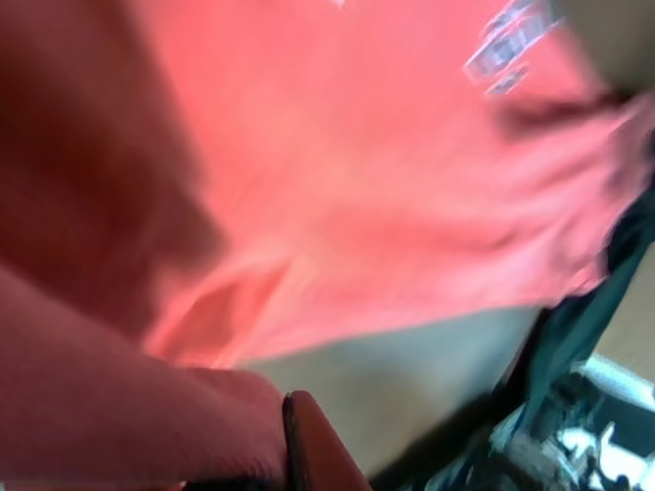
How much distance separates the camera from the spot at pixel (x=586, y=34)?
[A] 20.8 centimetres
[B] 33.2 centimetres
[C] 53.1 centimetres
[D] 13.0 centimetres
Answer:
B
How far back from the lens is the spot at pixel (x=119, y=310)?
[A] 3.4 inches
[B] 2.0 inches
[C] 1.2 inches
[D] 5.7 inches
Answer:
D
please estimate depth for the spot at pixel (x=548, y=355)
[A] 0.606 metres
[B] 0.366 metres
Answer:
A
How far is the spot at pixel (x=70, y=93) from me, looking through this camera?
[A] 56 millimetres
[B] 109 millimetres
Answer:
B
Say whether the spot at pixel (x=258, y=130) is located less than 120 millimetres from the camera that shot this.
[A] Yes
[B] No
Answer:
B
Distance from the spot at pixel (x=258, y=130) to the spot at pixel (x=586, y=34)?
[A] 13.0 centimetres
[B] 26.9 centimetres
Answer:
B
